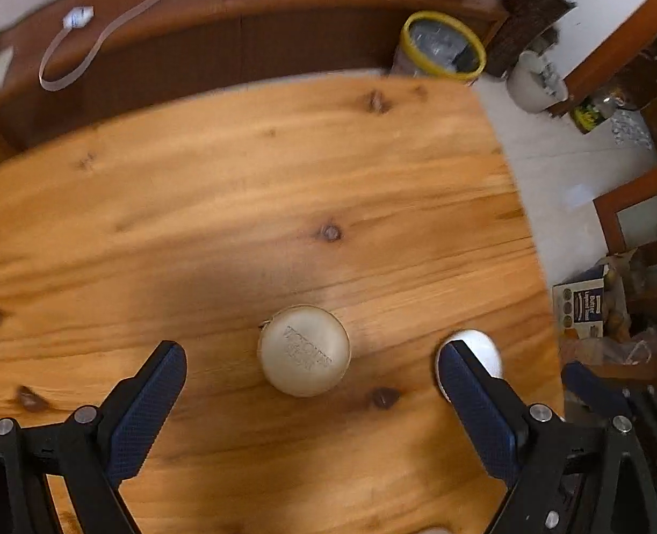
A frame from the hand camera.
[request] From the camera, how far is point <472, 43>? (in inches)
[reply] Maybe 29.7 inches.
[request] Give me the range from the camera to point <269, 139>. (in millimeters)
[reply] Approximately 213 millimeters.
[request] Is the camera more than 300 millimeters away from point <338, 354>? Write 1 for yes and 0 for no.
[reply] 0
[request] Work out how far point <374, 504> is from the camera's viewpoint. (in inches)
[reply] Estimated at 7.2 inches.
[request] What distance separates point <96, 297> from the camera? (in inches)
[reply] I'd say 6.9 inches.
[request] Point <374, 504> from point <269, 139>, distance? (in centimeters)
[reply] It's about 26.3 centimeters.
